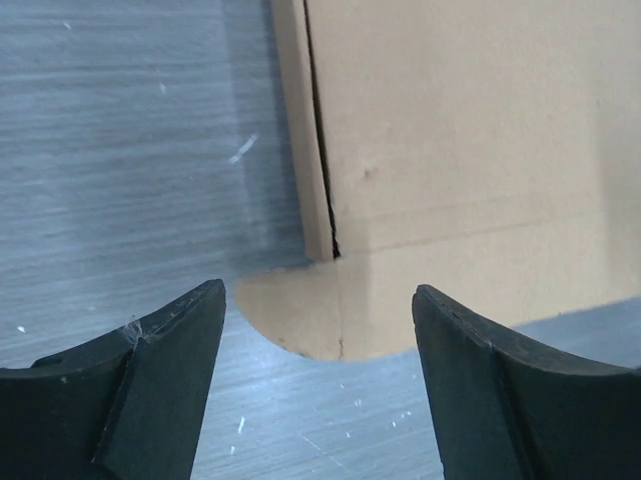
- the spot at (532, 357) camera depth (inches): 3
- the spot at (195, 137) z-depth (inches): 9
- sensor-to-spot at (158, 70) distance (inches): 9
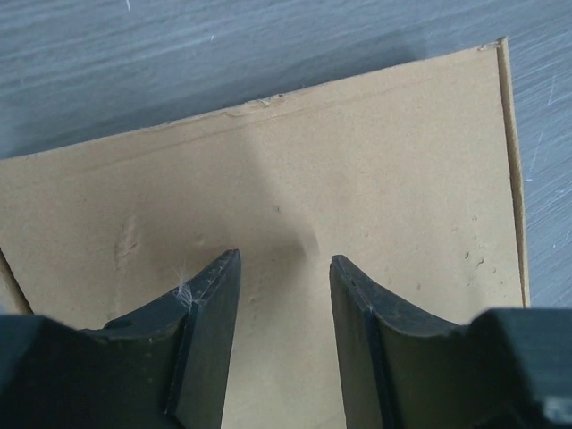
- the spot at (155, 47) camera depth (inches): 7
- the spot at (473, 206) z-depth (inches): 8
- sensor-to-spot at (247, 365) distance (inches): 7
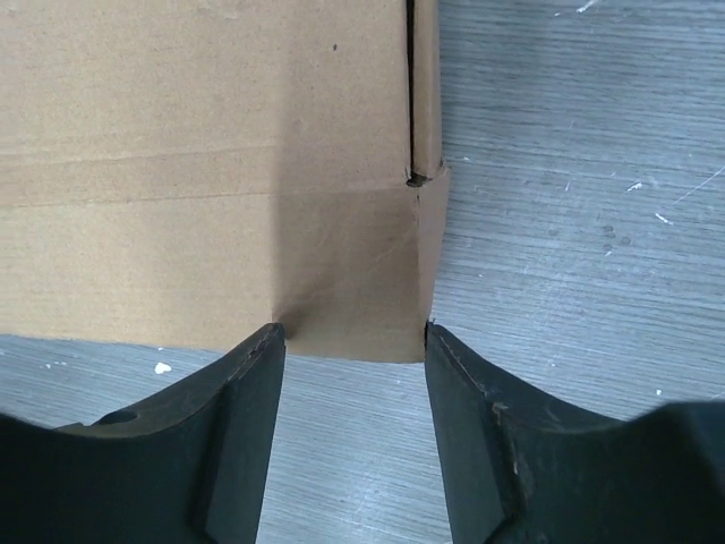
- the spot at (476, 103) camera depth (inches): 7
- the spot at (288, 283) z-depth (inches): 6
- sensor-to-spot at (301, 387) distance (inches): 10
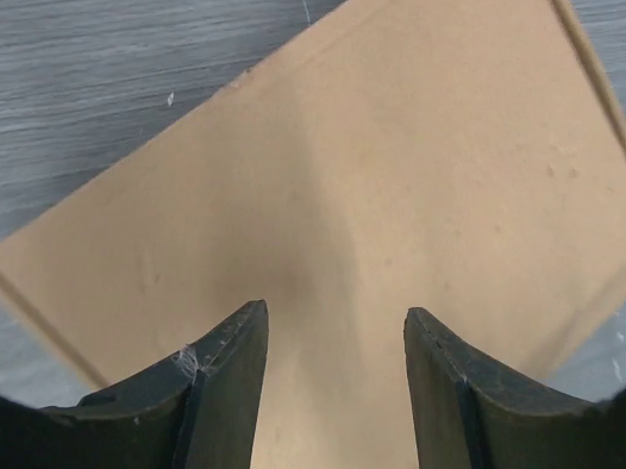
- the spot at (505, 251) camera depth (inches): 9
- the spot at (101, 76) z-depth (inches): 9
- sensor-to-spot at (326, 204) distance (inches): 8
